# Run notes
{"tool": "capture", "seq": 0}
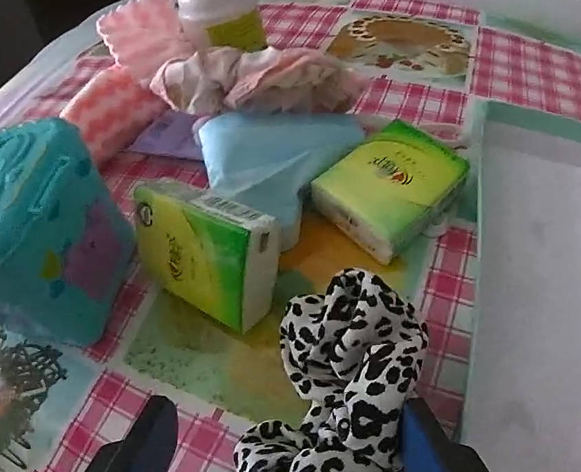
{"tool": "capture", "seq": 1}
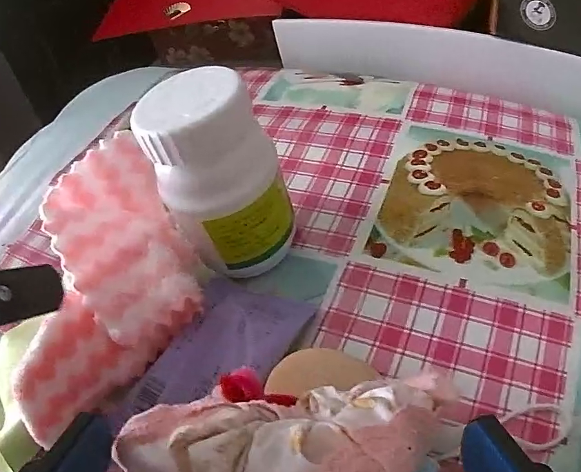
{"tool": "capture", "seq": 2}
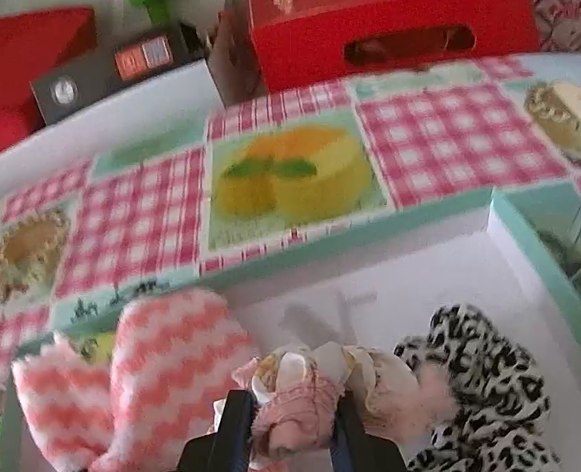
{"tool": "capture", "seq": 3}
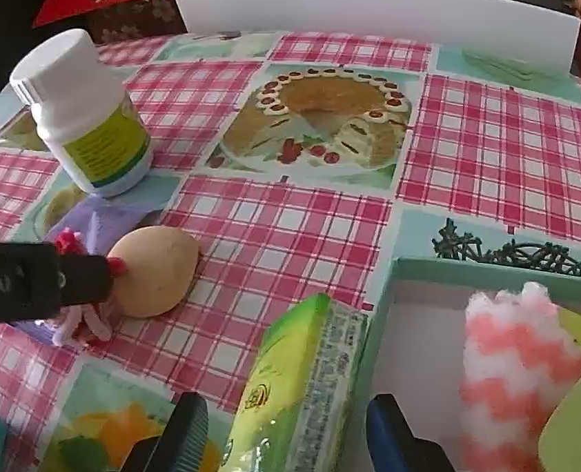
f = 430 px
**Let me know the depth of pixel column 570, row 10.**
280 mm

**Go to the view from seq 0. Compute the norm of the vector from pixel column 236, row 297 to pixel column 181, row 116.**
150 mm

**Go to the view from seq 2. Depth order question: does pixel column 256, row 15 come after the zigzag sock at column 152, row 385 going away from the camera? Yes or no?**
yes

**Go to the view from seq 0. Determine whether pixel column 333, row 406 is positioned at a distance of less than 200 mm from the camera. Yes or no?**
yes

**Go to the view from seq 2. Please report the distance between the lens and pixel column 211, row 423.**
159 mm

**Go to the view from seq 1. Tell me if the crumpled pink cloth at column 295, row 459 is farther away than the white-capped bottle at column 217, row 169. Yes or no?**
no

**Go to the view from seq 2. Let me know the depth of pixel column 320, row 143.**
308 mm

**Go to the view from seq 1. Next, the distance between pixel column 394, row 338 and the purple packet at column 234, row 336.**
74 mm

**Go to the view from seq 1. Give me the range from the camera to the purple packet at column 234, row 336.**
188 mm

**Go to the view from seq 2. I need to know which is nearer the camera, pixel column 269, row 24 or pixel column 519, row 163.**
pixel column 519, row 163

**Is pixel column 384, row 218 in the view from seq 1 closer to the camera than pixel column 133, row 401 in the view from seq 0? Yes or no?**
no

